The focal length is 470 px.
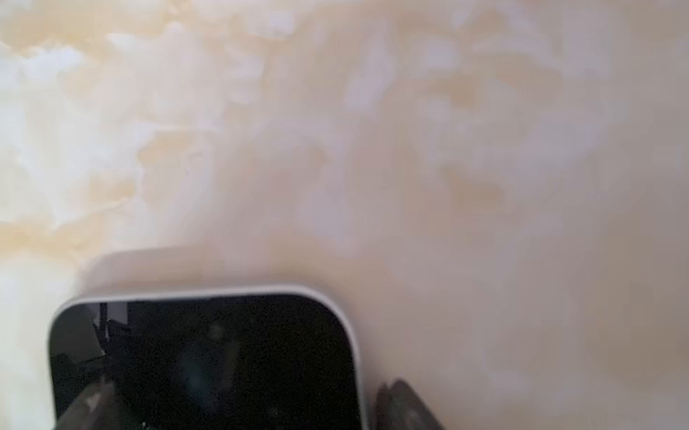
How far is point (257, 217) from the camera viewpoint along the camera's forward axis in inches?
4.11

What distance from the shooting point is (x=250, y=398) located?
0.336ft

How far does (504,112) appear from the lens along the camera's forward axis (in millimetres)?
98

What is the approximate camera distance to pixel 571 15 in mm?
95

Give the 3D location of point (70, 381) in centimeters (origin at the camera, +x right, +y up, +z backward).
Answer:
(-6.4, -3.7, -10.6)

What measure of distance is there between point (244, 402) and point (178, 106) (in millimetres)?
62

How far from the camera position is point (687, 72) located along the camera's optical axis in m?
0.10

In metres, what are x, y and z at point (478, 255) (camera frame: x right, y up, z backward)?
(0.025, -0.006, -0.102)

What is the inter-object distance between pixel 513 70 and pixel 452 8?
1.6cm

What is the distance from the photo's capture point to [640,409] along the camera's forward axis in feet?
0.34

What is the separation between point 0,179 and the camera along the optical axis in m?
0.11

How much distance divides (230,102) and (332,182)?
2.8 cm

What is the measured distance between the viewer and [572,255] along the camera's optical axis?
101mm

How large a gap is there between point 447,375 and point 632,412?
31 mm

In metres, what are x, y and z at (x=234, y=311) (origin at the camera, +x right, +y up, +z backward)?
(-0.023, -0.019, -0.100)

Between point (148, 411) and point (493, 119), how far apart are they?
0.09 m

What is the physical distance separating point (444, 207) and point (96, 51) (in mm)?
86

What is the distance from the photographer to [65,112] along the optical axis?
10.5cm
